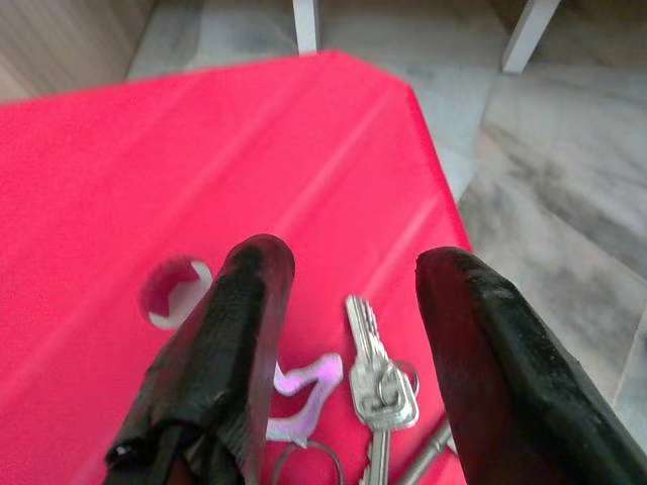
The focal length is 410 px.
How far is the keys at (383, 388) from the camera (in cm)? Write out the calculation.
Real size ≈ 2.4 cm
Opposite edges: (351, 390), (419, 387)
Apparent size = √((419 − 351)² + (390 − 387)²) = 68 px
Distance from the camera = focal length × real size ÷ apparent size = 410 × 2.4 ÷ 68 = 14.5 cm
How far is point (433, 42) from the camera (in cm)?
82.8
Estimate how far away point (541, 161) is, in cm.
70.4
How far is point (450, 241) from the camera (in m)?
0.17
